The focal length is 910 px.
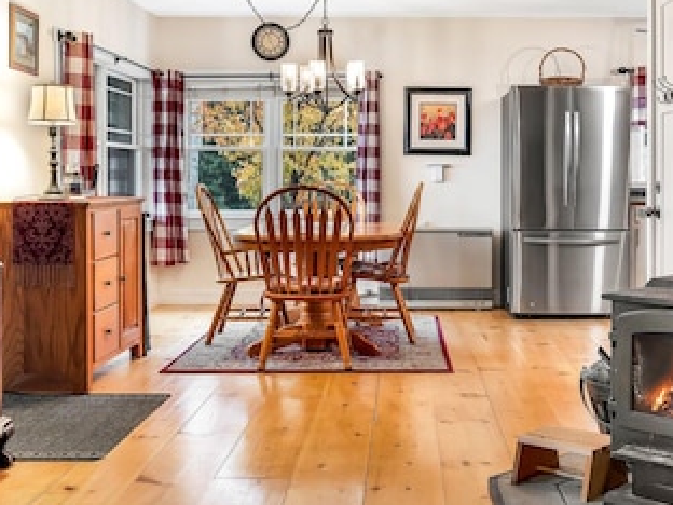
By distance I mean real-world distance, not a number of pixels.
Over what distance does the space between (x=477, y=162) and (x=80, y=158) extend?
10.2ft

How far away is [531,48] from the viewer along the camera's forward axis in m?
6.92

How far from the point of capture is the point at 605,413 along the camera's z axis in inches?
120

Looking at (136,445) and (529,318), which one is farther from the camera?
(529,318)

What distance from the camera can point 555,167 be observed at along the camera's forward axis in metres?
6.30

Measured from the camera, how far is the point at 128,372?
4.87 metres

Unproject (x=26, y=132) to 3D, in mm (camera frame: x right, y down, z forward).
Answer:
(-1580, -620, 4771)

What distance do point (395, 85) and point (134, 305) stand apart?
9.61ft

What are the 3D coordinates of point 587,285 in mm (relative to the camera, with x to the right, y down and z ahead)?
(1782, 236, 6365)

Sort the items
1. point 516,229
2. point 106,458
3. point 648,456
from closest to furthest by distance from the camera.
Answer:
point 648,456, point 106,458, point 516,229

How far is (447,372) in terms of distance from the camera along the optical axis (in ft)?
15.4

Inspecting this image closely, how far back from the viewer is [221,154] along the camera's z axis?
727 centimetres

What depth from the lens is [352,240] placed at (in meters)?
4.78

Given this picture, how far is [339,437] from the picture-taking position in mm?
3578

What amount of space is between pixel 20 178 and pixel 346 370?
191 centimetres

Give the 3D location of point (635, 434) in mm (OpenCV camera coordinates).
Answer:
(861, 523, 2604)

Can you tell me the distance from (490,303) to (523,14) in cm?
220

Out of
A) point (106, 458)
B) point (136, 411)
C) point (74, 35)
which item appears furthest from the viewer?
point (74, 35)

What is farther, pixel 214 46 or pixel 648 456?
pixel 214 46

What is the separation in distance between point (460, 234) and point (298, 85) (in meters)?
1.88

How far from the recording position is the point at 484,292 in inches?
268

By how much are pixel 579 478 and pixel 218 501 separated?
44.4 inches

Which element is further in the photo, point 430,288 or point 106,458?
point 430,288
